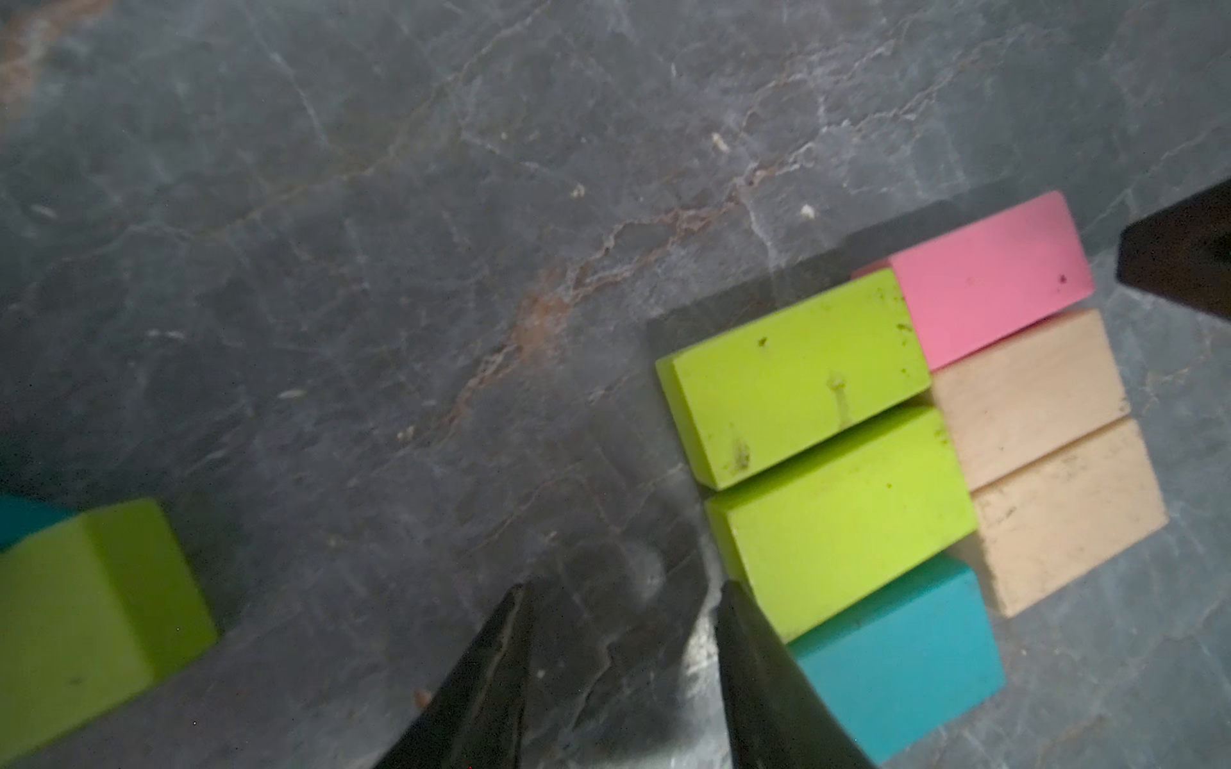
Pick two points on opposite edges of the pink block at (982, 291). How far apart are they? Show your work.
Real span ≈ 2.9 cm
Edge pixels: (955, 230), (1003, 337)
Span in pixels = sqrt((1003 - 955)^2 + (337 - 230)^2) = 117 px
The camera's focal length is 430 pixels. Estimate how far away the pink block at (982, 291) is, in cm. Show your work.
Depth = focal length * real span / span in pixels = 430 * 2.9 / 117 = 10.7 cm
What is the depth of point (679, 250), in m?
0.11
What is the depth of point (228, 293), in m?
0.09
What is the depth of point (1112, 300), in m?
0.14
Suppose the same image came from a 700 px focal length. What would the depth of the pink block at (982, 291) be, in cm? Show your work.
Depth = focal length * real span / span in pixels = 700 * 2.9 / 117 = 17.4 cm
